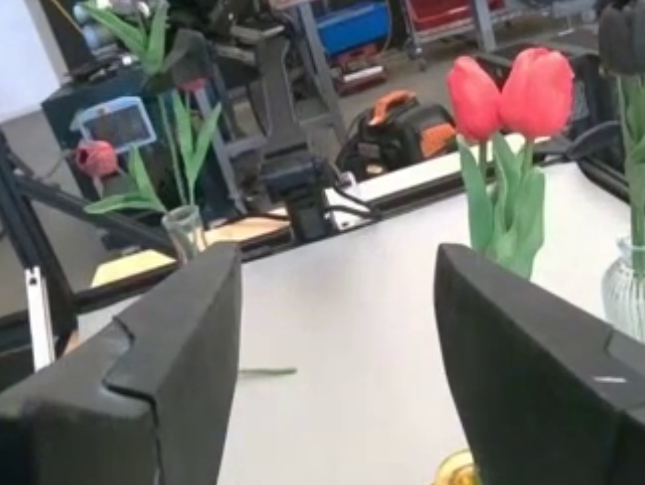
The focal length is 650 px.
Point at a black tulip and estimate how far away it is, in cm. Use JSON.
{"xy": [631, 35], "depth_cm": 35.7}
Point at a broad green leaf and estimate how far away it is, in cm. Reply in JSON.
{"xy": [471, 176], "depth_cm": 36.2}
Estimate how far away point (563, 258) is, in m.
0.686
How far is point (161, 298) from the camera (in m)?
0.081
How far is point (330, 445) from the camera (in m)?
0.551
